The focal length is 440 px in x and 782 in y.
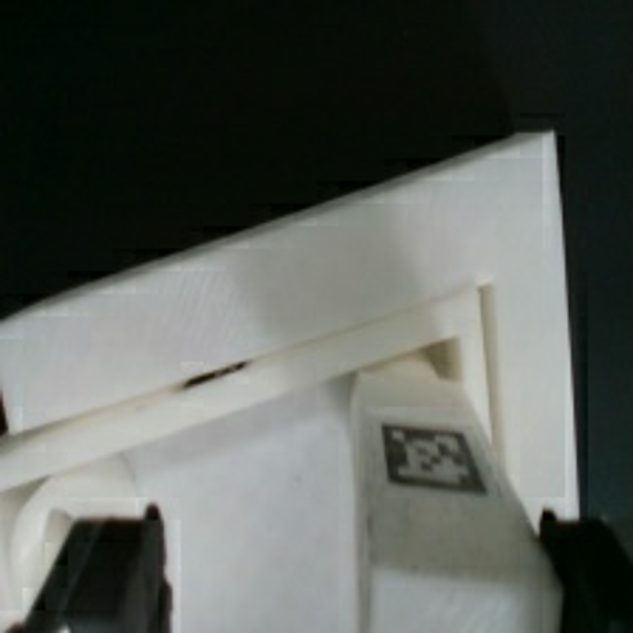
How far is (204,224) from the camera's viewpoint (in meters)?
0.156

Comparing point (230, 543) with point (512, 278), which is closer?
point (512, 278)

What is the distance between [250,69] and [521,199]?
0.088 metres

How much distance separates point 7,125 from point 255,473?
11.1 centimetres

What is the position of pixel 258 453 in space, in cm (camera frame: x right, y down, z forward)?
(-2.3, 2.9, 16.3)

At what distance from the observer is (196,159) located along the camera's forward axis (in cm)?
15.4

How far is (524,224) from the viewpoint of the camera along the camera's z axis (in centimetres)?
12.6

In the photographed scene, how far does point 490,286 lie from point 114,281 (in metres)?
0.110

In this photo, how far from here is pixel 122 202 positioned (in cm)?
15.7

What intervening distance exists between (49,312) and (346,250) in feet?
0.294

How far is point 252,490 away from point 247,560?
1.6cm

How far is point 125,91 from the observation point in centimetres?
15.3

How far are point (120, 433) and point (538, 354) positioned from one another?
124mm

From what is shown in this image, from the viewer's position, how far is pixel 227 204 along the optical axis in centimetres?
15.5

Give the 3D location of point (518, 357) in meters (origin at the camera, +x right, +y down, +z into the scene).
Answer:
(0.057, 0.007, 0.130)

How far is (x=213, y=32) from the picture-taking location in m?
0.150

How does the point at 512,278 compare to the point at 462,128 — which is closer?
the point at 512,278

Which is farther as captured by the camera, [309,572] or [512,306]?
[309,572]

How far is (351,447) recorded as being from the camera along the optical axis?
16.1 cm

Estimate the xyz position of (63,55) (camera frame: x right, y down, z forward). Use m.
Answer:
(-0.088, -0.049, 0.152)

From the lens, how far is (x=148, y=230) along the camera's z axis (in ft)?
0.516
